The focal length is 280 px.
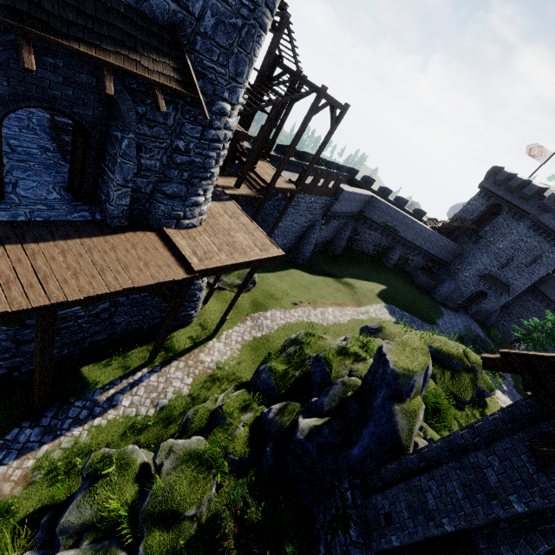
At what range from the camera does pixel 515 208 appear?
33969mm

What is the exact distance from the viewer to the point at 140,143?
801 cm

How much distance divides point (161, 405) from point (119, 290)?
20.2ft

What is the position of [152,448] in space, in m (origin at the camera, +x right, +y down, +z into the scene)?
(-4.52, 6.17, 10.00)

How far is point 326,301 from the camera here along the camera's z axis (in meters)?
24.6

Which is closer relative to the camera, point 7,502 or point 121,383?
point 7,502

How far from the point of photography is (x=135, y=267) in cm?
830

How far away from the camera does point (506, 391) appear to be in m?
28.2

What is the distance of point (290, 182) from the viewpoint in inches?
823

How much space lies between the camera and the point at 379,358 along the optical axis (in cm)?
890

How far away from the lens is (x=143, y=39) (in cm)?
615

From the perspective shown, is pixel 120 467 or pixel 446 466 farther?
pixel 120 467

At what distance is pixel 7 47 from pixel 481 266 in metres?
44.6

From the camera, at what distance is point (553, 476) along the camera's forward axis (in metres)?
4.48

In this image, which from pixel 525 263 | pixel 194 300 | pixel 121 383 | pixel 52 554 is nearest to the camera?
pixel 52 554

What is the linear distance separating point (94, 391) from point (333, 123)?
61.4 feet

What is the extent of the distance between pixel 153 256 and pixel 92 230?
74.7 inches

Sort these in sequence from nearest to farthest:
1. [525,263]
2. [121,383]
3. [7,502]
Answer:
1. [7,502]
2. [121,383]
3. [525,263]

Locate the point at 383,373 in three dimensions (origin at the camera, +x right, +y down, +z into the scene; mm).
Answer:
(3221, 2905, 8414)

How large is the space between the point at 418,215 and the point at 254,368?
117 ft

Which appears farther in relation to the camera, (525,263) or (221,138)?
(525,263)

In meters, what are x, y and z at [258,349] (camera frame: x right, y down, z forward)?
(-1.07, 4.16, 15.96)

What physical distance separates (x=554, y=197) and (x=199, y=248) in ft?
129
